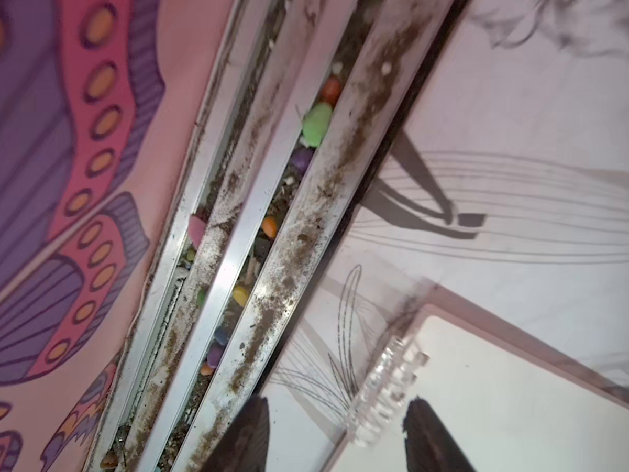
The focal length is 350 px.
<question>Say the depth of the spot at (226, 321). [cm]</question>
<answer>17.8 centimeters</answer>
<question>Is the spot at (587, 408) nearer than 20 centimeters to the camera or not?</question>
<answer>yes</answer>
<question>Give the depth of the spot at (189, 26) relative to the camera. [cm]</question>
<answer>13.3 centimeters</answer>
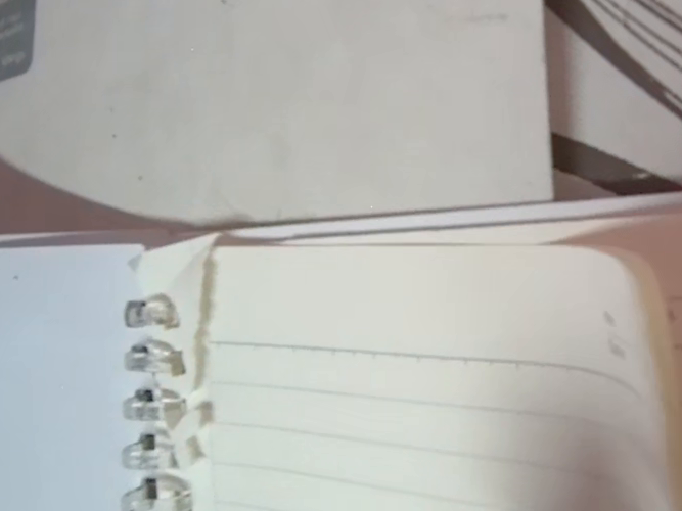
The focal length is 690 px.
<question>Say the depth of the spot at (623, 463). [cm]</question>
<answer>9.9 centimeters</answer>
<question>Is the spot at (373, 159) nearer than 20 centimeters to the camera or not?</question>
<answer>yes</answer>
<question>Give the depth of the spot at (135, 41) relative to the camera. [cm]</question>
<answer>19.1 centimeters</answer>
